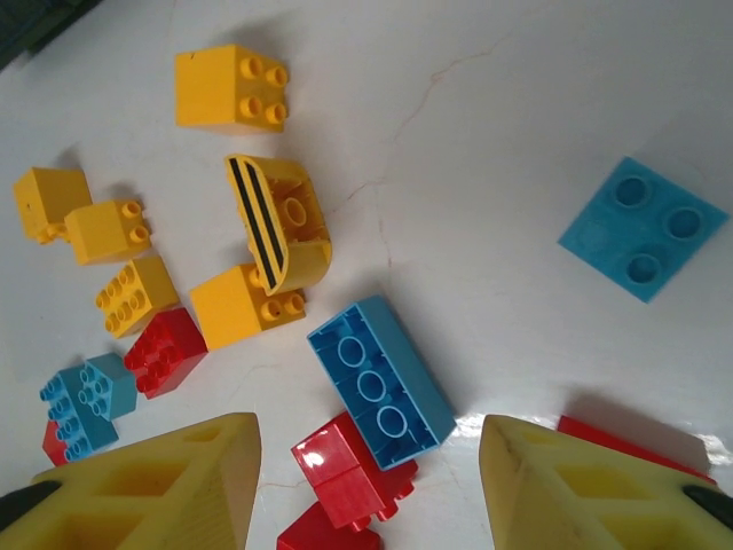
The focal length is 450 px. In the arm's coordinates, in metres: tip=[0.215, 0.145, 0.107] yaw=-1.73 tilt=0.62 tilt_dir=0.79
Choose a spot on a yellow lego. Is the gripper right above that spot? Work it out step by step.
Yellow lego: at (230, 86)
Where the gripper would land: (491, 335)
Offset right in the picture ≈ -0.105 m
Offset up in the picture ≈ 0.101 m
Picture right, in the arm's axes = (cos(yaw), sin(yaw)) = (cos(-1.73), sin(-1.73)) = (-0.159, -0.987)
Picture up, in the arm's axes = (-sin(yaw), cos(yaw)) = (0.987, -0.159)
Move = offset right × picture right + offset up × picture up = -0.105 × (-0.159, -0.987) + 0.101 × (0.987, -0.159) = (0.116, 0.088) m
Goal = tip + move = (0.215, 0.145) + (0.116, 0.088) = (0.331, 0.233) m
Distance to move = √(0.116² + 0.088²) = 0.146 m
Lined up (within 0.02 m)? 0.146 ≥ 0.02, so no
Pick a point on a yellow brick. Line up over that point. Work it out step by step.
Yellow brick: at (233, 308)
Where the gripper would land: (491, 335)
Offset right in the picture ≈ -0.109 m
Offset up in the picture ≈ 0.005 m
Picture right, in the arm's axes = (cos(yaw), sin(yaw)) = (cos(-1.73), sin(-1.73)) = (-0.159, -0.987)
Picture up, in the arm's axes = (-sin(yaw), cos(yaw)) = (0.987, -0.159)
Move = offset right × picture right + offset up × picture up = -0.109 × (-0.159, -0.987) + 0.005 × (0.987, -0.159) = (0.022, 0.107) m
Goal = tip + move = (0.215, 0.145) + (0.022, 0.107) = (0.237, 0.252) m
Distance to move = √(0.022² + 0.107²) = 0.109 m
Lined up already (within 0.02 m)? 0.109 ≥ 0.02, so no
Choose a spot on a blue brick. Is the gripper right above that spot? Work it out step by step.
Blue brick: at (397, 409)
Where the gripper would land: (491, 335)
Offset right in the picture ≈ -0.030 m
Offset up in the picture ≈ -0.029 m
Picture right, in the arm's axes = (cos(yaw), sin(yaw)) = (cos(-1.73), sin(-1.73)) = (-0.159, -0.987)
Picture up, in the arm's axes = (-sin(yaw), cos(yaw)) = (0.987, -0.159)
Move = offset right × picture right + offset up × picture up = -0.030 × (-0.159, -0.987) + (-0.029) × (0.987, -0.159) = (-0.024, 0.034) m
Goal = tip + move = (0.215, 0.145) + (-0.024, 0.034) = (0.191, 0.179) m
Distance to move = √((-0.024)² + 0.034²) = 0.042 m
Lined up (within 0.02 m)? 0.042 ≥ 0.02, so no
